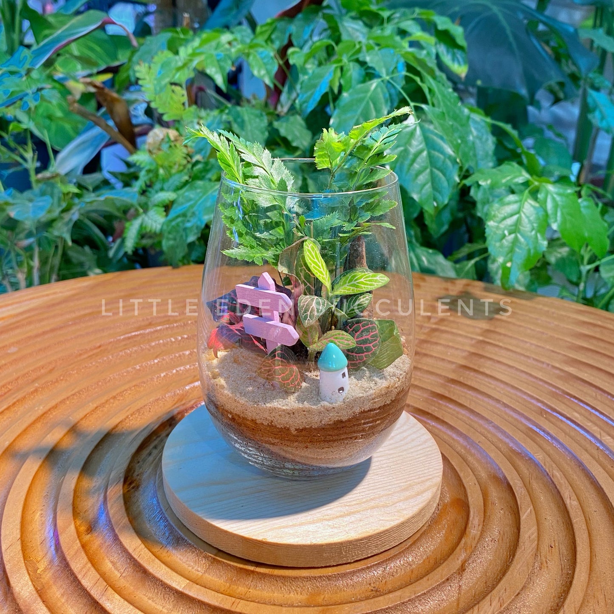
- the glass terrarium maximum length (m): 0.14
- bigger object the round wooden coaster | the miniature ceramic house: round wooden coaster
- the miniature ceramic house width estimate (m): 0.01
